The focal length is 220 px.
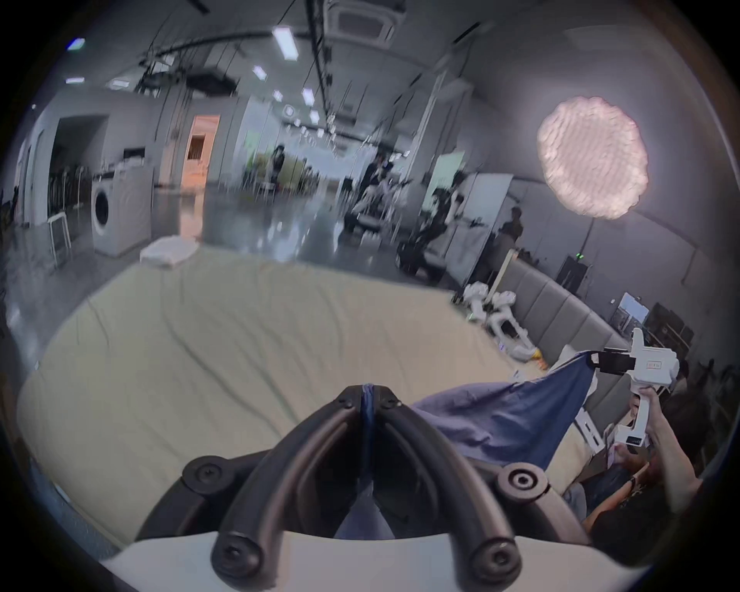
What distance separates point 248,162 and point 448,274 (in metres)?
6.194

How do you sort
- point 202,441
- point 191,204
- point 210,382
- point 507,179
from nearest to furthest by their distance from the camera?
1. point 202,441
2. point 210,382
3. point 507,179
4. point 191,204

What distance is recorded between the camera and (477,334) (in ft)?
3.060

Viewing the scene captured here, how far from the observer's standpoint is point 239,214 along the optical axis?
337.3cm

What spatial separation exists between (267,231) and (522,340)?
3283 millimetres

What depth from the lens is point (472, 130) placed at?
4.738 metres

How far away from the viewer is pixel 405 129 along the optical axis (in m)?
5.653

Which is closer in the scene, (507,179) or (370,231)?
(507,179)

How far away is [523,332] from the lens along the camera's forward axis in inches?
38.61

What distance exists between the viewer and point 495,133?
4.710 m

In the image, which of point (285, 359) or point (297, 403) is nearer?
point (297, 403)

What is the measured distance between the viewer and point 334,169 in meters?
6.030

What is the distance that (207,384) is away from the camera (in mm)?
357

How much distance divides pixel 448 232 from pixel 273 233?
2.978 meters

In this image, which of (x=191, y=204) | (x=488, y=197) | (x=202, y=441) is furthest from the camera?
(x=191, y=204)

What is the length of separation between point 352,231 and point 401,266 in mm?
1509

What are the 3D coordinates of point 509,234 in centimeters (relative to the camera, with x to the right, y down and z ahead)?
(245.7, -109.8, 327.3)

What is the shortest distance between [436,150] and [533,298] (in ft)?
18.982

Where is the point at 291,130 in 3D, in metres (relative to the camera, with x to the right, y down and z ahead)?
(-2.463, -5.167, 5.230)

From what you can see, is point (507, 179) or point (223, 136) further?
point (223, 136)

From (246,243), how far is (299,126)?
549.7 centimetres

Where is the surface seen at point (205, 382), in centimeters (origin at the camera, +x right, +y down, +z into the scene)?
(-35.3, 18.4, 35.9)

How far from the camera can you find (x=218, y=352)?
17.24 inches
